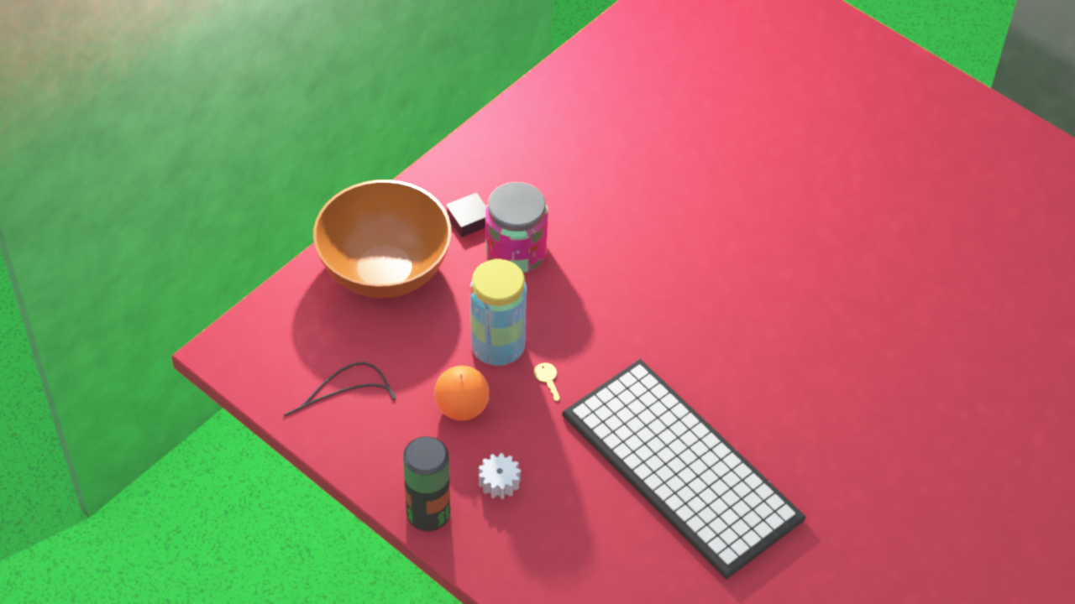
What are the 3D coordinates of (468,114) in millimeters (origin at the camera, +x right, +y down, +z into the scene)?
(-121, -328, 3487)

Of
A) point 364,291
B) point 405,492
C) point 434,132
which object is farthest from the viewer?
point 434,132

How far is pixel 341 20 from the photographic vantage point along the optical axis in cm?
301.8

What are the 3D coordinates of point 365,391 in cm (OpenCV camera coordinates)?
(-21.6, 11.3, 251.3)

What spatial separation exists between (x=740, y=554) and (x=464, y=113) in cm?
133.0

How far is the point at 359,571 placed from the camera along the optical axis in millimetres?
3209

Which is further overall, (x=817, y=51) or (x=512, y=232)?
(x=817, y=51)

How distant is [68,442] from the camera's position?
3.086 metres

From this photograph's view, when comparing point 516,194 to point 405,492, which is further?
point 516,194

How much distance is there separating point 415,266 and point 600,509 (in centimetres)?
43.8

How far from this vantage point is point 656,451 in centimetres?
244.8

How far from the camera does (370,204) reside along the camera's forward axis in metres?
2.645

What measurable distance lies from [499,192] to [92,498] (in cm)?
104.1

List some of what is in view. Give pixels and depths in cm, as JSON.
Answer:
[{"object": "bowl", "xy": [382, 237], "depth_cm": 265.6}, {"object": "can", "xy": [427, 483], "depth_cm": 230.2}]

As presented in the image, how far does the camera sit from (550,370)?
8.318 feet

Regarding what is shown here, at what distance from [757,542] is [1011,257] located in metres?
0.584

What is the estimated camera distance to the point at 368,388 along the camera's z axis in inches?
99.05

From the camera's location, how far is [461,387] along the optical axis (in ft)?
8.023
